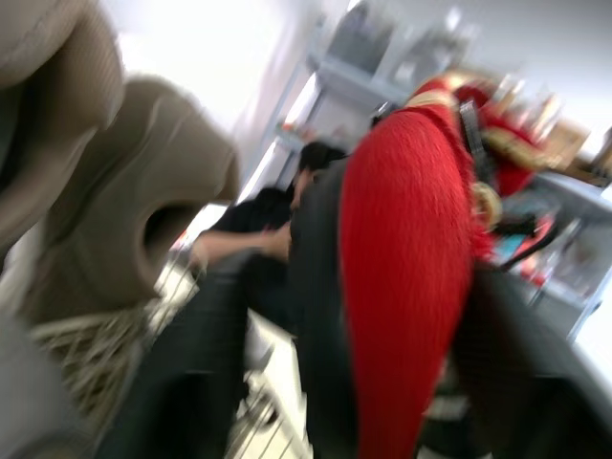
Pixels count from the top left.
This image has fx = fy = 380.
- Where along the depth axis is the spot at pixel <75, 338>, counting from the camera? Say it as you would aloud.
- One hundred sixty-three millimetres.
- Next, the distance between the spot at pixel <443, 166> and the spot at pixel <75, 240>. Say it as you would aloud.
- One hundred forty-eight millimetres.
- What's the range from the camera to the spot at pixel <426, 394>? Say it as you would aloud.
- Sixty-two millimetres.
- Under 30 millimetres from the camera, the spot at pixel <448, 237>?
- No.
